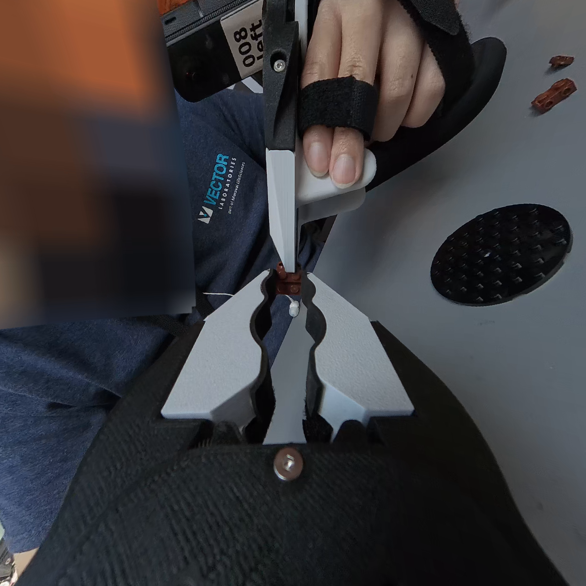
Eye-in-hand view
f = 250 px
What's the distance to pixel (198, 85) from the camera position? Maybe 7.1 inches.
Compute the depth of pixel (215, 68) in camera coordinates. Roughly 6.8 inches from the viewpoint.
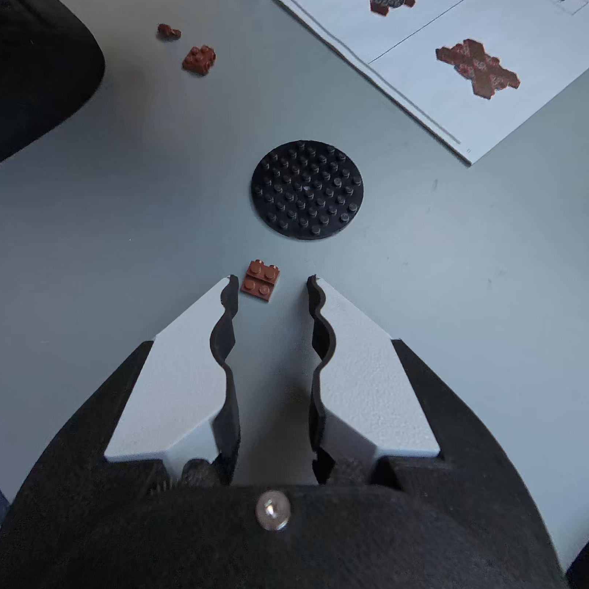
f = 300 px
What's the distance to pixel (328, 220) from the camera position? Maybe 6.6 inches.
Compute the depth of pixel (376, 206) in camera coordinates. Roughly 6.9 inches from the viewpoint.
